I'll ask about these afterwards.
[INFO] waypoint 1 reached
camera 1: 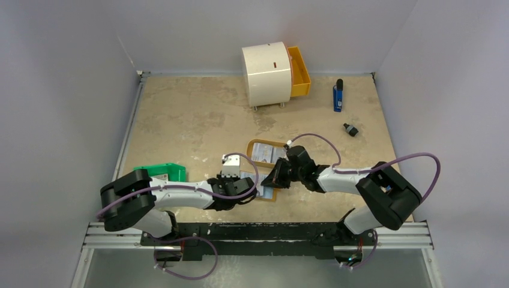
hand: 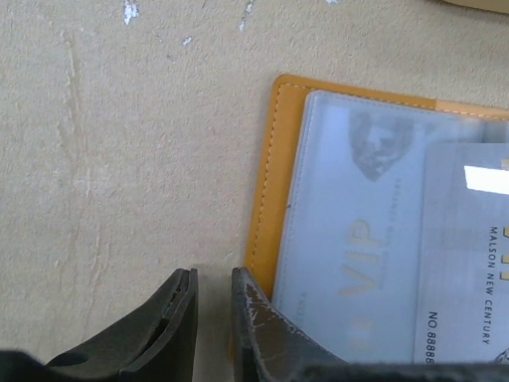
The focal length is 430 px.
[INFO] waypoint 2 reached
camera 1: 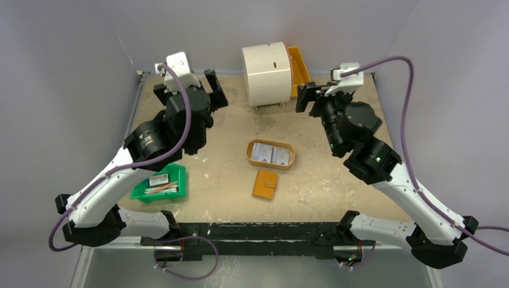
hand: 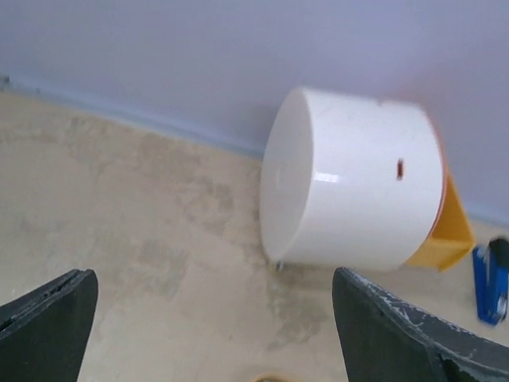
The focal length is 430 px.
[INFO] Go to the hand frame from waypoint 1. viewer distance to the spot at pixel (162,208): 152 mm.
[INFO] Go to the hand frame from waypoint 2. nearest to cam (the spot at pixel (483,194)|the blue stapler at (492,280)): The blue stapler at (492,280).
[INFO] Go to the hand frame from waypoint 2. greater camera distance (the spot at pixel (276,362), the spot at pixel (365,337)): The spot at pixel (276,362).
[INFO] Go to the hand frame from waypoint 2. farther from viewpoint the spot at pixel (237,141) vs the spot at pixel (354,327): The spot at pixel (237,141).
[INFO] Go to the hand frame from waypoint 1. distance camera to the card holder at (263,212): 152 mm.
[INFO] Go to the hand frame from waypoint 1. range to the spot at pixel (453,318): 141 mm.
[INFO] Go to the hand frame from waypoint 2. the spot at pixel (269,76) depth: 678 mm.
